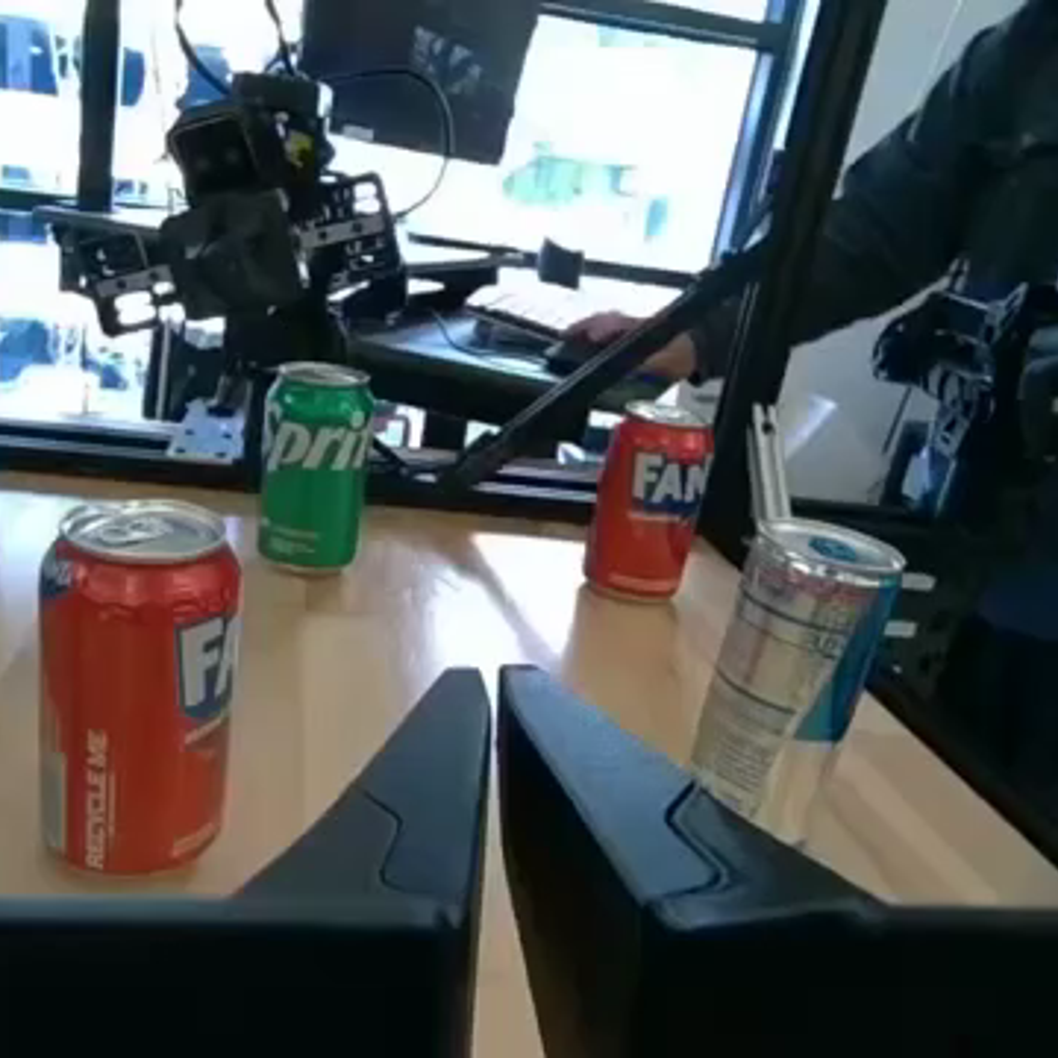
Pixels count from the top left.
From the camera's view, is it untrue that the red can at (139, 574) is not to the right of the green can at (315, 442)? no
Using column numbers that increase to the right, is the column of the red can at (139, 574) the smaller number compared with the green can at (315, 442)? yes
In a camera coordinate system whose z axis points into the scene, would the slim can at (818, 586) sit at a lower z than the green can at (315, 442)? yes
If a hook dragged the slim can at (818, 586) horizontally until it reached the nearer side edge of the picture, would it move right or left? right
